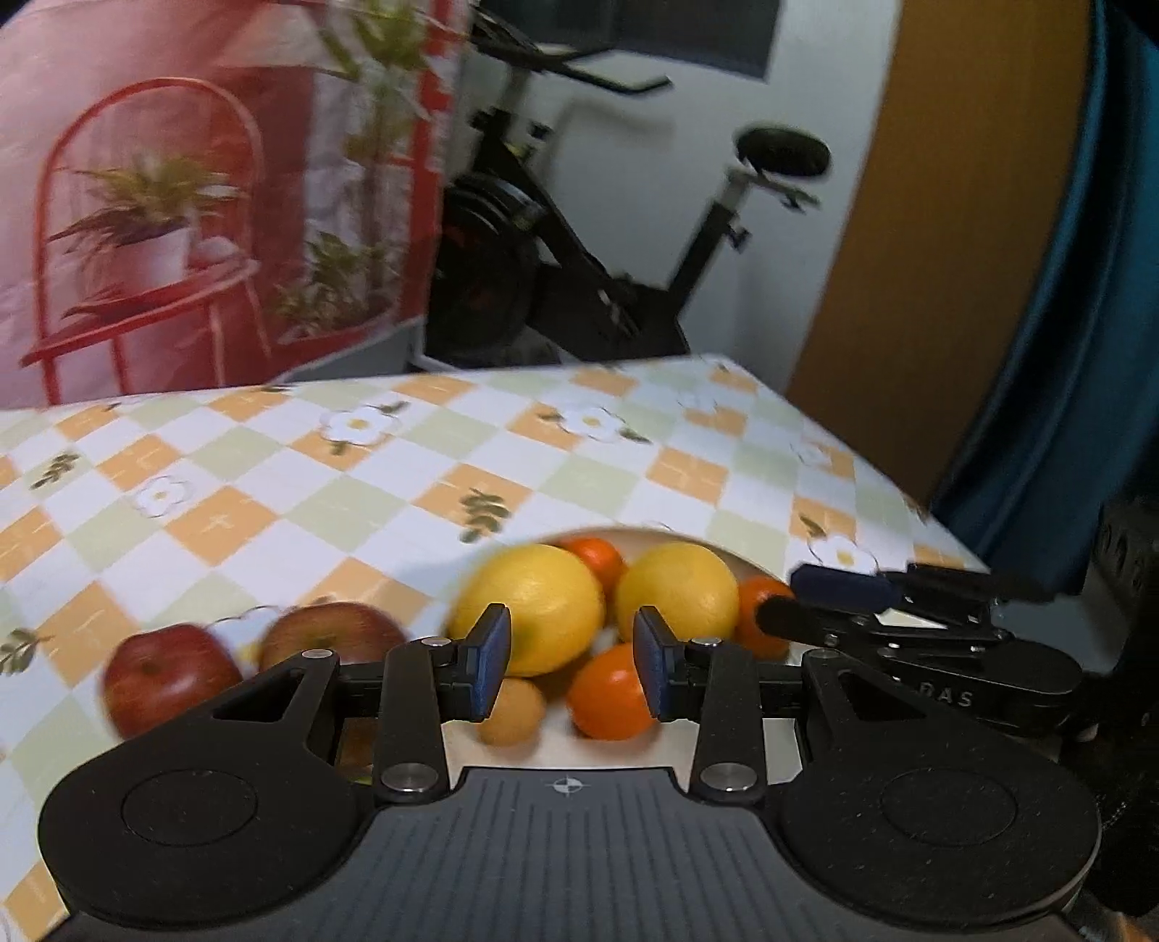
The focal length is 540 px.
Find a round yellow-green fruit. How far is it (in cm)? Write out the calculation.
Location: (553, 596)
Edge pixels: (476, 572), (589, 646)
Apparent size = √((589 - 476)² + (646 - 572)²) = 135 px
Actual size ≈ 5.6 cm
Depth = focal length × actual size / apparent size = 540 × 5.6 / 135 = 22.4 cm
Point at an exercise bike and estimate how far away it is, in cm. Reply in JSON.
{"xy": [497, 296], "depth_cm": 130.4}
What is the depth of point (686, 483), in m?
0.385
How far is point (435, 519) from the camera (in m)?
0.312
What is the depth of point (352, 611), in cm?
18.6
